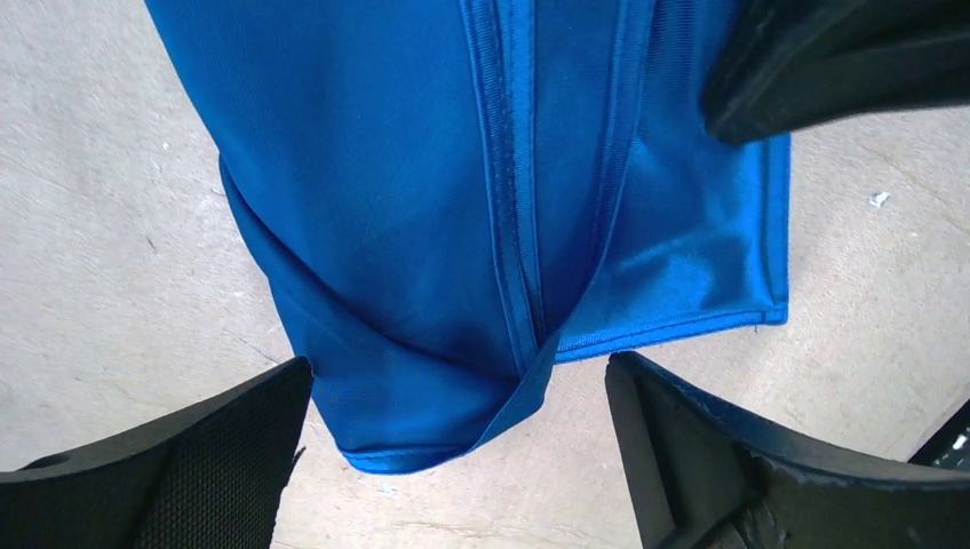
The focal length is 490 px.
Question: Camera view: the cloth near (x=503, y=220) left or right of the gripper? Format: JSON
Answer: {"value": "right"}

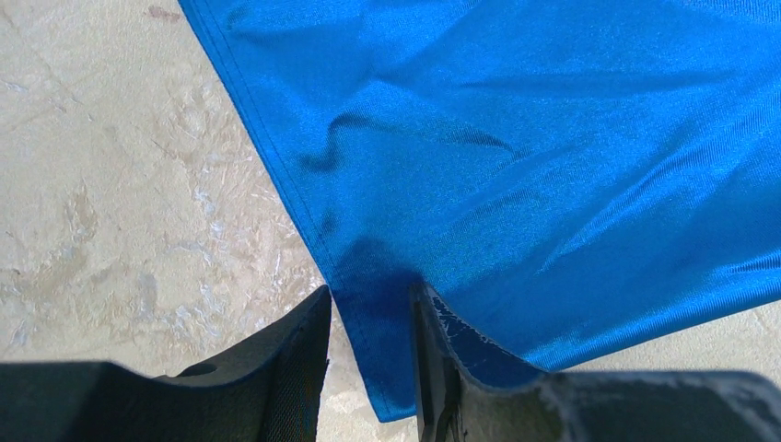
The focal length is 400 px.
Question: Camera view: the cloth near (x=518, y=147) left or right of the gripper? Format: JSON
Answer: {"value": "right"}

